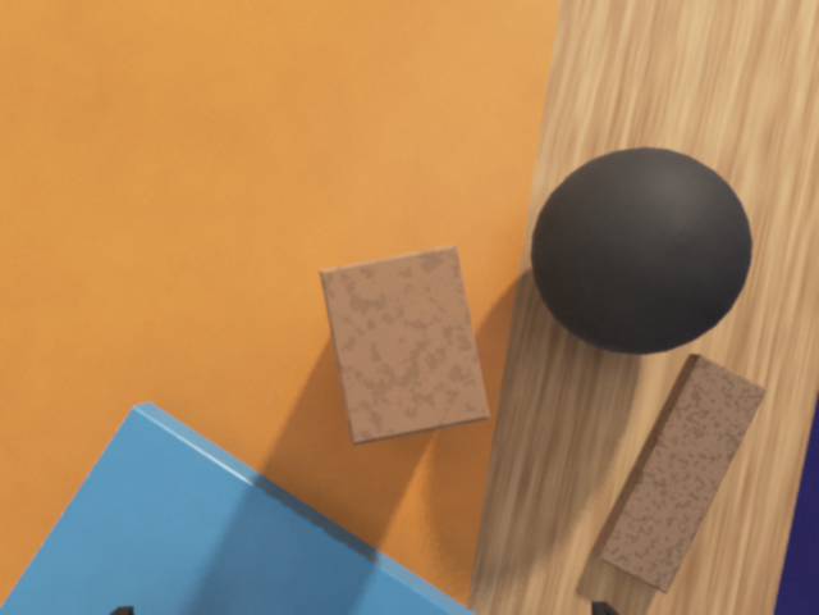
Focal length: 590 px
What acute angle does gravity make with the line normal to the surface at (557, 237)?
About 63°.
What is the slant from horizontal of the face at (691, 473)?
About 0°.
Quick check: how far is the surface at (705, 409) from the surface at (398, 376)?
About 0.118 m.
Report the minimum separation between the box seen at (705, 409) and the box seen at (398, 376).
About 0.063 m.
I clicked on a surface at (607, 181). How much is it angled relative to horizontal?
About 49°.
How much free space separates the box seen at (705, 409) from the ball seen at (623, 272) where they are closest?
About 0.018 m.
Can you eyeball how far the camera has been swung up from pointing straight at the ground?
About 2°.
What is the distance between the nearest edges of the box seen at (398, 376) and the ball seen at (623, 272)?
About 0.026 m.
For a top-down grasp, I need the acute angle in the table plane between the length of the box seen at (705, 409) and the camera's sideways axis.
About 62°.
